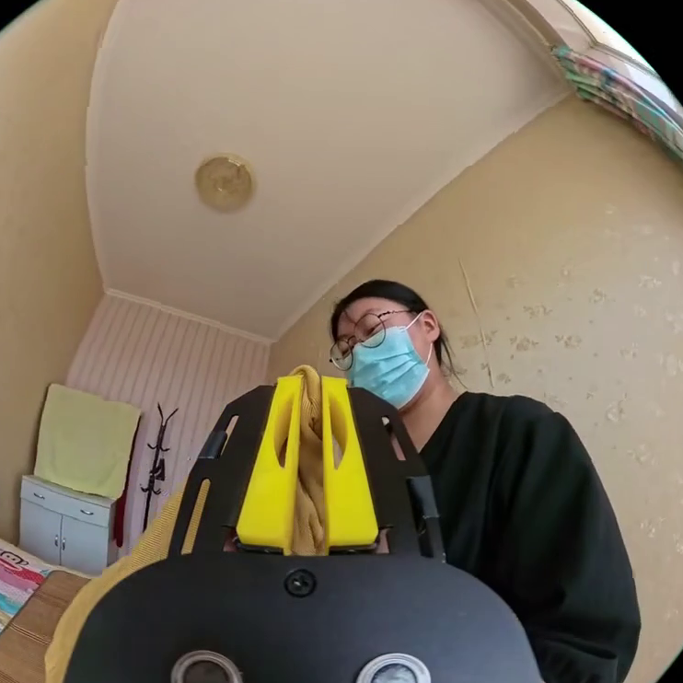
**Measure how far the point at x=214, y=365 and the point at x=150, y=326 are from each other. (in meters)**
1.06 m.

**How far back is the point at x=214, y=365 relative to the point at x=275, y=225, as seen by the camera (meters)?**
0.89 m.

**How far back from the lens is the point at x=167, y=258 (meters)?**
2.45 m.

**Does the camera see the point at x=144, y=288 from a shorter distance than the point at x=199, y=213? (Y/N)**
N.

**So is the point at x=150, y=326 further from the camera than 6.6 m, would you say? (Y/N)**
N.

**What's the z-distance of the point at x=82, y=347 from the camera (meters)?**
2.19 m.

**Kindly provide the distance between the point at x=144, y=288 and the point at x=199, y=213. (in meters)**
1.48 m.

